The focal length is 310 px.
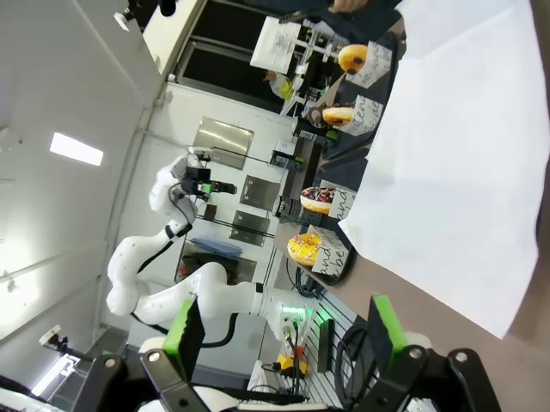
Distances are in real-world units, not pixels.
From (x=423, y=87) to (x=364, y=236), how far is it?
224 millimetres

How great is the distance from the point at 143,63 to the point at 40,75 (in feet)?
5.90

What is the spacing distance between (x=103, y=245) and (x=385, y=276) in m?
4.14

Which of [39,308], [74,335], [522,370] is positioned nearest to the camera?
[522,370]

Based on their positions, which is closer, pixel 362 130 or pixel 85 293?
pixel 362 130

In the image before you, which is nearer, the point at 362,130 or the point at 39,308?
the point at 362,130

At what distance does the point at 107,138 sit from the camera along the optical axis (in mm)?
3322

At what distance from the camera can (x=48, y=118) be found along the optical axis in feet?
7.18

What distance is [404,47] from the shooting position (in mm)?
487

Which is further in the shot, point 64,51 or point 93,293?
point 93,293

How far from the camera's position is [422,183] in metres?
0.34

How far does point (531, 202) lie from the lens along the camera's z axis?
18.4 cm

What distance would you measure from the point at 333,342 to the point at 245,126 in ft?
13.22

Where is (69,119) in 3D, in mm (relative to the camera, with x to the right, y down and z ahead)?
(-2024, -907, 2488)

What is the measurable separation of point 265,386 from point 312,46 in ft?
9.13

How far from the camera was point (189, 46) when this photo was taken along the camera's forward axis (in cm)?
420.5

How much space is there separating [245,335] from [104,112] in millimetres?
3436

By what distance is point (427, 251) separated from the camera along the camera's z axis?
0.30m

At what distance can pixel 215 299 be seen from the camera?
992 mm

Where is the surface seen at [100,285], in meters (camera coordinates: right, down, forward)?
(-2.470, 1.033, 3.822)

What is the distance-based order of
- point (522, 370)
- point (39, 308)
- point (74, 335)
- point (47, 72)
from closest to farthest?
point (522, 370) < point (47, 72) < point (39, 308) < point (74, 335)

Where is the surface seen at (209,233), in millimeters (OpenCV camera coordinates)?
(-1039, 328, 4794)

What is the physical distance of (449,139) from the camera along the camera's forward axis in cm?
30.0
